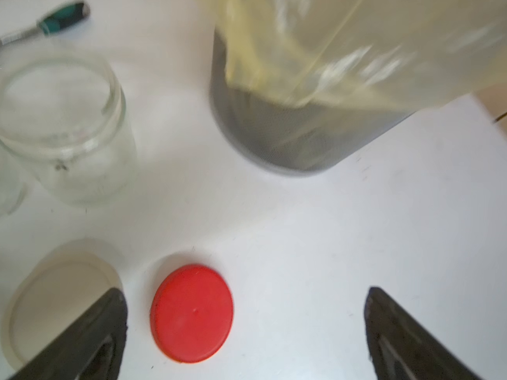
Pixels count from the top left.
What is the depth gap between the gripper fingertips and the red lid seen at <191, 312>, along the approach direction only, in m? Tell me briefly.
The red lid seen at <191, 312> is 0.076 m ahead.
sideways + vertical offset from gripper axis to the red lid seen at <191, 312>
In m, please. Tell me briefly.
Move the gripper 0.046 m to the left and 0.120 m down.
